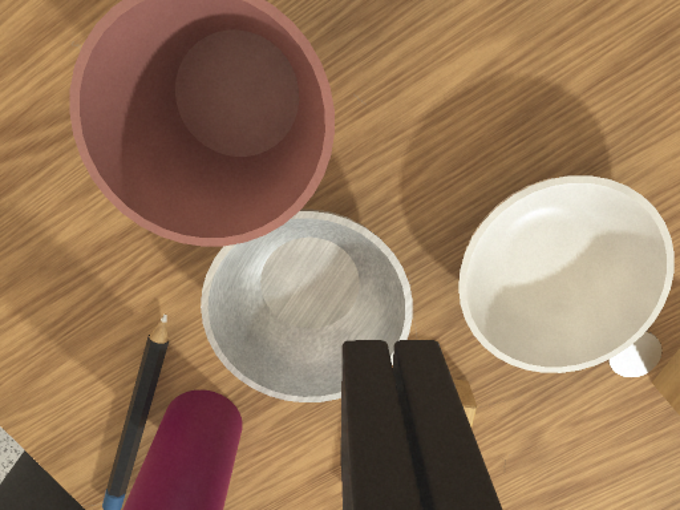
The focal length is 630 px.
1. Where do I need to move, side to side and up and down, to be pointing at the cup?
left by 6 centimetres; up by 2 centimetres
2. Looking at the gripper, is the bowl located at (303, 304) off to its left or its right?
left
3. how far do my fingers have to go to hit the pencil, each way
left by 10 centimetres; down by 12 centimetres; forward by 19 centimetres
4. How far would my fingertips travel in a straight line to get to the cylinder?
20 centimetres
